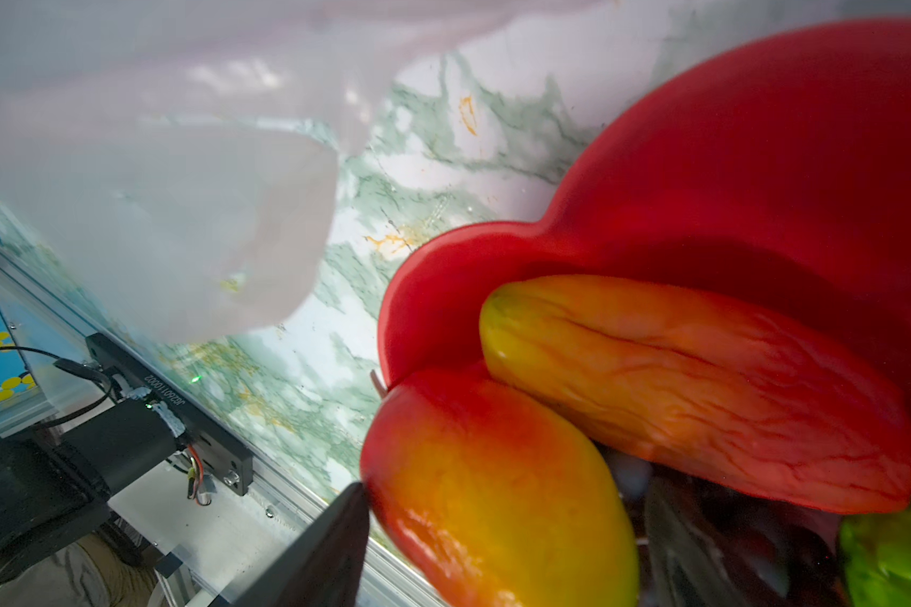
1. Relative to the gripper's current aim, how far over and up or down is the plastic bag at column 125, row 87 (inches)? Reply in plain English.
7.9 in left and 3.8 in up to line up with the plastic bag at column 125, row 87.
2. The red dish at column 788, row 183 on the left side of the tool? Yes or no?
No.
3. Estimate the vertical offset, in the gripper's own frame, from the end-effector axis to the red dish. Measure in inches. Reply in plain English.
Roughly 2.9 in up.
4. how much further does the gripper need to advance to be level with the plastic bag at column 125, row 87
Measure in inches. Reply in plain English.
The plastic bag at column 125, row 87 is 6.1 in ahead.
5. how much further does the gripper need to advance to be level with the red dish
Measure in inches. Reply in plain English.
1.0 in in the pointing direction.
